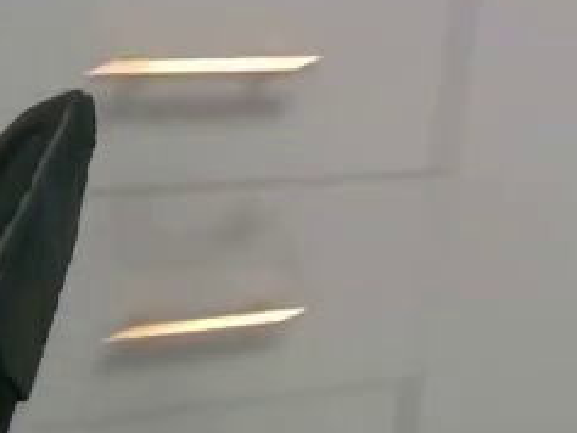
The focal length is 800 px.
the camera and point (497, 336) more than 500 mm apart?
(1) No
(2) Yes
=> (2)
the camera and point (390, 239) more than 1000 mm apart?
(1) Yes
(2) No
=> (2)
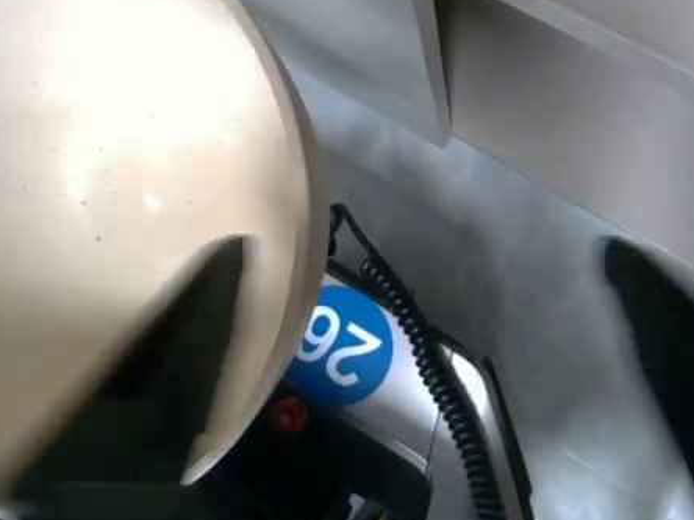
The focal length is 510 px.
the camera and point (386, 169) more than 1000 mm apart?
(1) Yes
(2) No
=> (2)
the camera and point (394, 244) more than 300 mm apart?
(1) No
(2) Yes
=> (2)
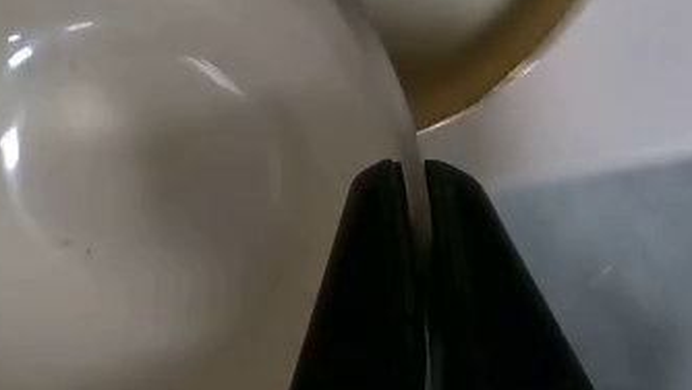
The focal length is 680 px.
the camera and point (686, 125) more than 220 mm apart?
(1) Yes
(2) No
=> (1)
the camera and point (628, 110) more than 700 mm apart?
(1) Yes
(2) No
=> (2)
